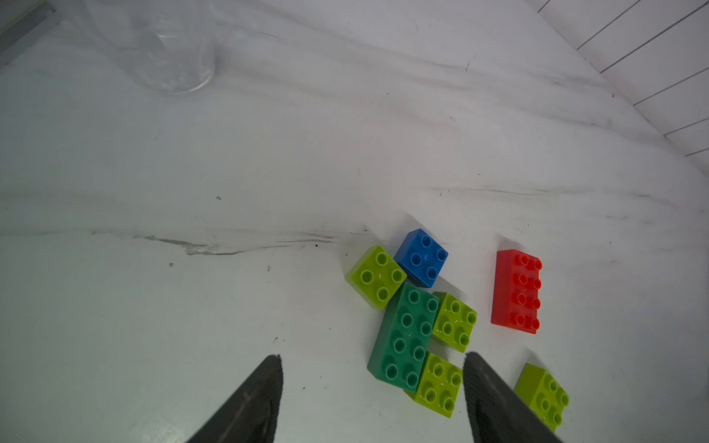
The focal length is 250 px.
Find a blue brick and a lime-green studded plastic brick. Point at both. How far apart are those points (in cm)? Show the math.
Blue brick: pixel (422, 256), depth ≈ 18.9 cm
Lime-green studded plastic brick: pixel (537, 388), depth ≈ 20.5 cm
Difference across the image ≈ 14.3 cm
Depth difference = 20.5 − 18.9 = 1.6 cm
Total distance = √(difference across the image² + depth difference²) = √(14.3² + 1.6²) = 14.4 cm
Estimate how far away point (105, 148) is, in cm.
14.9
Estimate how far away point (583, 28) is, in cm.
32.3
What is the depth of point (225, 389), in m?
0.15
